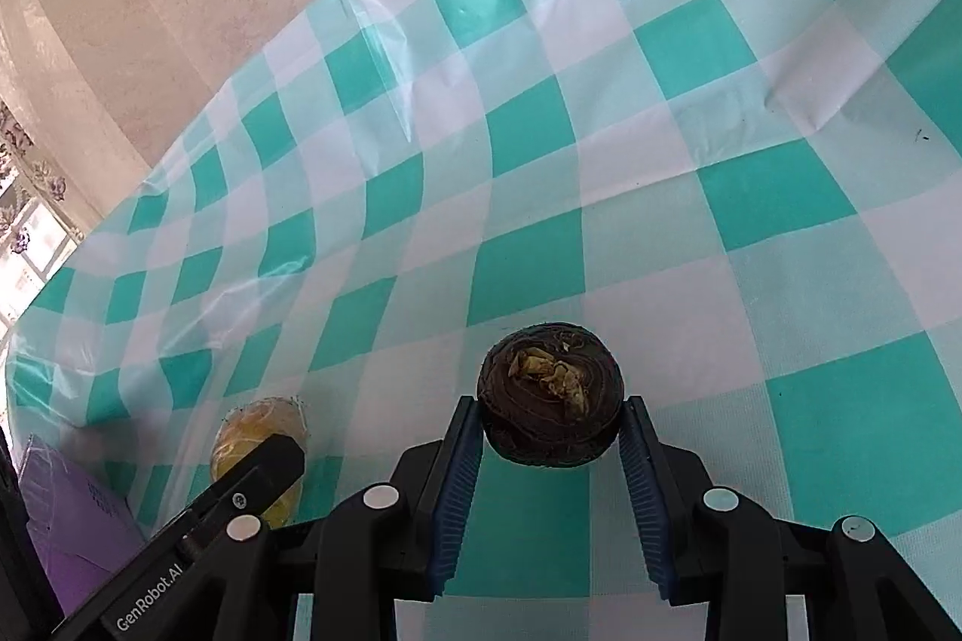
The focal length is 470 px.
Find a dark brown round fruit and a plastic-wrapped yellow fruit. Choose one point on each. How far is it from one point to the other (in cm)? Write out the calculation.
Dark brown round fruit: at (549, 387), depth ≈ 11.3 cm
Plastic-wrapped yellow fruit: at (265, 417), depth ≈ 15.9 cm
Offset in the image plane ≈ 11.9 cm
Depth offset = 15.9 - 11.3 = 4.6 cm
Distance = sqrt(offset in the image plane^2 + depth offset^2) = sqrt(11.9^2 + 4.6^2) = 12.8 cm
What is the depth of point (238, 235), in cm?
36.7
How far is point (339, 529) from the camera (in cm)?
6.8
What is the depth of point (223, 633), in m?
0.040
